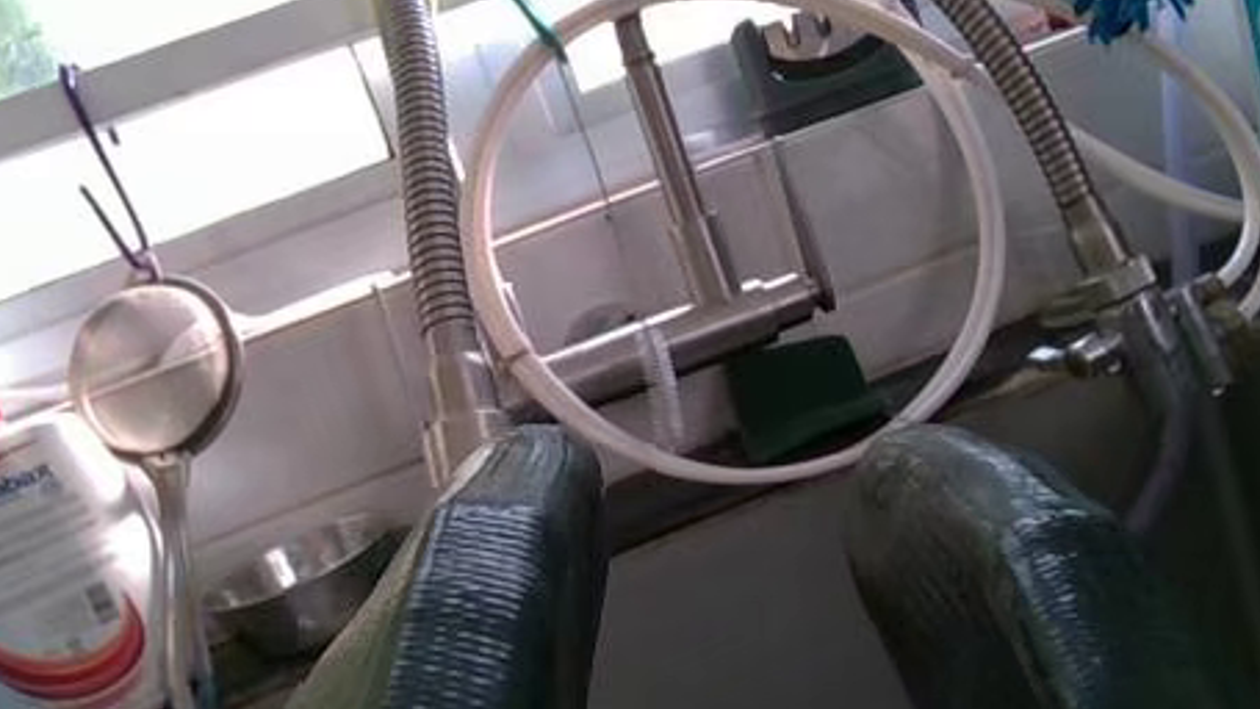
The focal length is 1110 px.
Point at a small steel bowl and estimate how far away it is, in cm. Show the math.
Pixel: (303, 591)
Opposite edges: (238, 634), (402, 530)
Apparent size = √((402 - 238)² + (634 - 530)²) = 194 px
Real size ≈ 7.9 cm
Depth = focal length × real size / apparent size = 1110 × 7.9 / 194 = 45.2 cm
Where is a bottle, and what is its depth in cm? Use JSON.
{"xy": [20, 538], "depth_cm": 43.3}
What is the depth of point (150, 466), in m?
0.468
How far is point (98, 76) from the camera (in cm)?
48.5
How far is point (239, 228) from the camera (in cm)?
57.0
